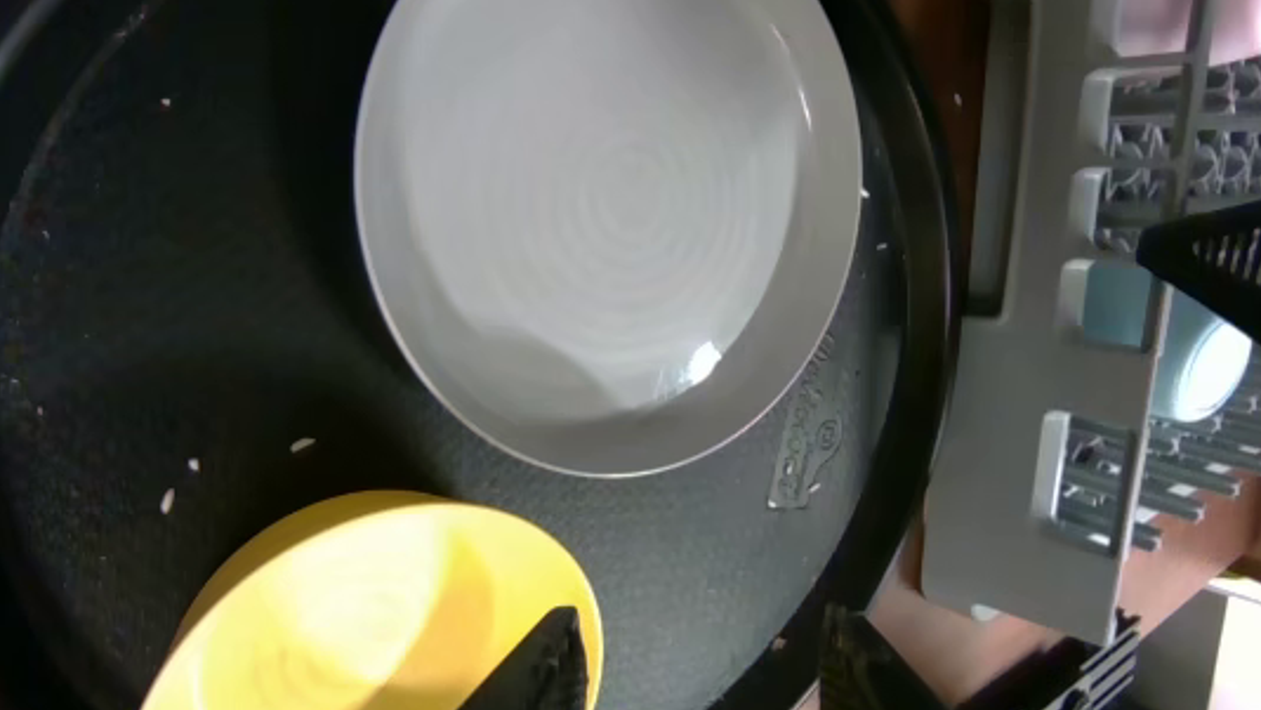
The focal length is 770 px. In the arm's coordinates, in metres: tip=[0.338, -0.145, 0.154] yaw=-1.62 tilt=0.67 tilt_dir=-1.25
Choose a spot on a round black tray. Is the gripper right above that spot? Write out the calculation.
Round black tray: at (170, 338)
Going straight down, the gripper lands at: (369, 384)
Error right in the picture ≈ -0.046 m
Error up in the picture ≈ 0.019 m
Picture right, in the arm's axes = (cos(yaw), sin(yaw)) = (cos(-1.62), sin(-1.62)) = (-0.049, -0.999)
Picture up, in the arm's axes = (-sin(yaw), cos(yaw)) = (0.999, -0.049)
Move = error right × picture right + error up × picture up = -0.046 × (-0.049, -0.999) + 0.019 × (0.999, -0.049) = (0.021, 0.045) m
Goal = tip + move = (0.338, -0.145) + (0.021, 0.045) = (0.359, -0.100) m
Distance to move = √(0.021² + 0.045²) = 0.050 m
Lined up (within 0.02 m)? 0.050 ≥ 0.02, so no
